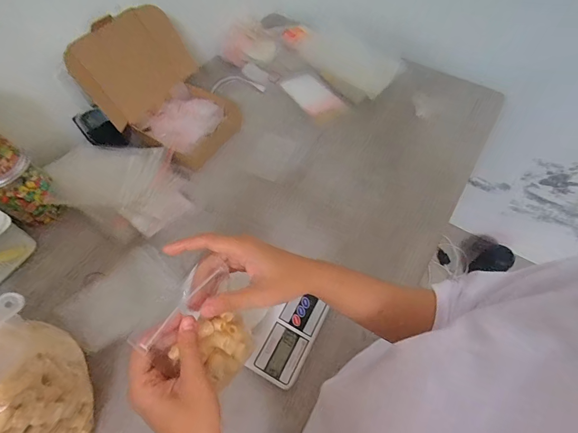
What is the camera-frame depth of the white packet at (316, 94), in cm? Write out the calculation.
Edges: (279, 82), (345, 107)
True span across the view ≈ 16.6 cm
Apparent span = √((345 - 279)² + (107 - 82)²) = 71 px
Focal length ≈ 330 px
Depth = focal length · true span / apparent span = 330 · 16.6 / 71 = 77.2 cm
